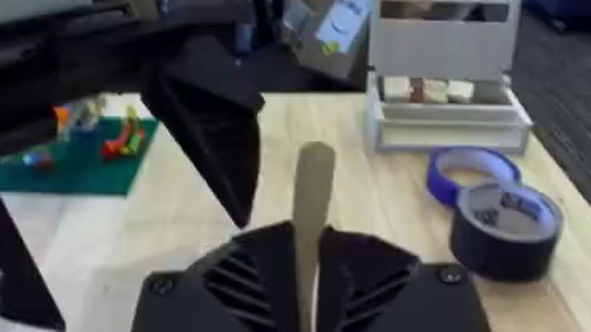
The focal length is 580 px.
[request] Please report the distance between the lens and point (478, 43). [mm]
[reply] 738
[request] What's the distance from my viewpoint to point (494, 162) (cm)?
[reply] 64.2
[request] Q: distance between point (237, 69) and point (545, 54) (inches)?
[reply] 130.1
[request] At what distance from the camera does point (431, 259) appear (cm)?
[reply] 53.6
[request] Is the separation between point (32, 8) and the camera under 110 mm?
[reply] No.
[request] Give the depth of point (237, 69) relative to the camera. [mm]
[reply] 309
